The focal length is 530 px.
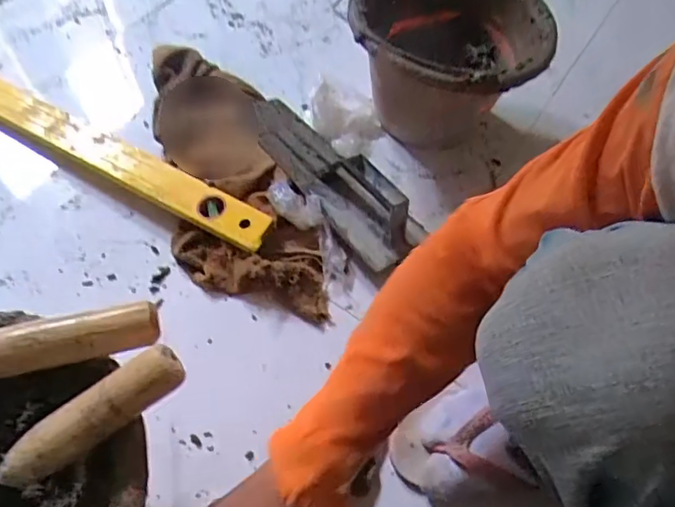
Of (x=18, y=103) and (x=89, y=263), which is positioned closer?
(x=89, y=263)

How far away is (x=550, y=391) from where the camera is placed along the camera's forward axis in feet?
0.656

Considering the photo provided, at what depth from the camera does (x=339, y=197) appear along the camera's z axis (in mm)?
670

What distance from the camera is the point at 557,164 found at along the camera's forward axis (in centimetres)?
33.4

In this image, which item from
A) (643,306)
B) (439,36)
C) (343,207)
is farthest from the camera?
(439,36)

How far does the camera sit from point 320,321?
0.607 meters

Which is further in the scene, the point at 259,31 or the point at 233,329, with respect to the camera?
the point at 259,31

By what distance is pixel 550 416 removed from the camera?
7.98 inches

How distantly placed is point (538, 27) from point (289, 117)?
0.356 meters

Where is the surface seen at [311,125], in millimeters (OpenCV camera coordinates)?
(-36, -180, 743)

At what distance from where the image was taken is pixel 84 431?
338 mm

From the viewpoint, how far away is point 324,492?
339mm

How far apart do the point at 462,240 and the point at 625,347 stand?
0.690 ft

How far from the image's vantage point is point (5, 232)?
0.636 meters

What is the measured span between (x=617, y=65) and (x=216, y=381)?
0.880 m

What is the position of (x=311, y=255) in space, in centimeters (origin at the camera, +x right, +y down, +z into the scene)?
(-3.1, 0.3, 63.4)

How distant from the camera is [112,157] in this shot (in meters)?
0.662

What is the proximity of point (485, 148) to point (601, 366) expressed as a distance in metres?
0.677

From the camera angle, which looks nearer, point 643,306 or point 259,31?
point 643,306

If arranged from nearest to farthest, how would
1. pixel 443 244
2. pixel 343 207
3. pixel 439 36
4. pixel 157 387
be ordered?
1. pixel 157 387
2. pixel 443 244
3. pixel 343 207
4. pixel 439 36

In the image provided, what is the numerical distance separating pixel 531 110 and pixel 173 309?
632 mm

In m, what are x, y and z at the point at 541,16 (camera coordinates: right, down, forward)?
(0.268, -0.311, 0.692)
